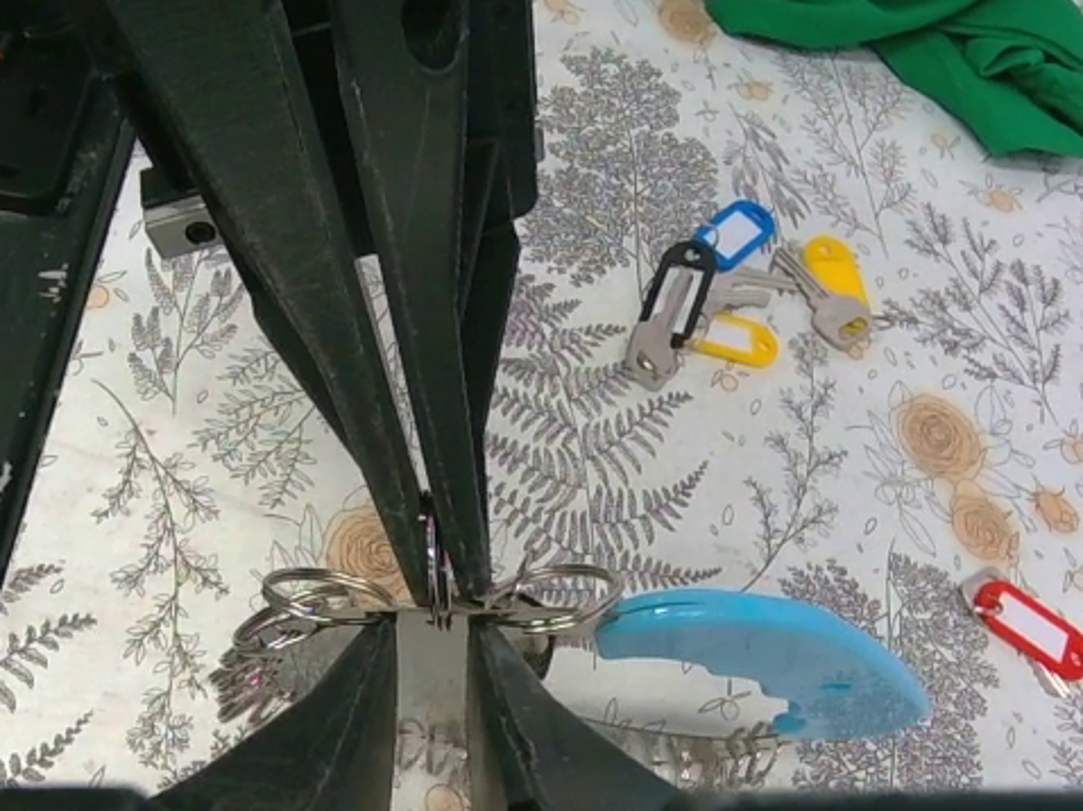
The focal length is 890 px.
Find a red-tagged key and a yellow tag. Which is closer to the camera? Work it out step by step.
Red-tagged key: at (1011, 615), depth ~ 32.7 cm
Yellow tag: at (830, 263), depth ~ 38.2 cm
Depths: 32.7 < 38.2
Closer to the camera: red-tagged key
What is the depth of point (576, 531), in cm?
30.9
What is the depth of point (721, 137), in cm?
40.4
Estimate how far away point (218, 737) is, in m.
0.259
